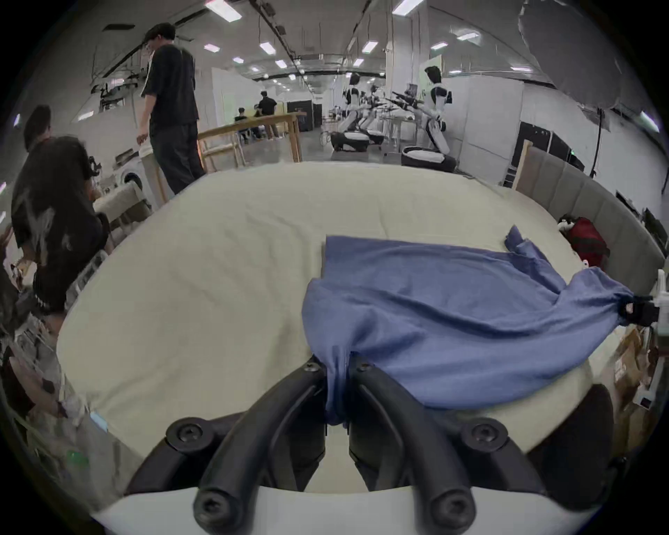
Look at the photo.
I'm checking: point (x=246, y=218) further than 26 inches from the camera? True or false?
false
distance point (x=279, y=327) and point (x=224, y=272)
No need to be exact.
around 7 inches
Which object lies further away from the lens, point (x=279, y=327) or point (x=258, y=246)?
point (x=258, y=246)
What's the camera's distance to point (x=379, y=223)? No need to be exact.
around 18 inches
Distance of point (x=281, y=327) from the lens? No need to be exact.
around 10 inches
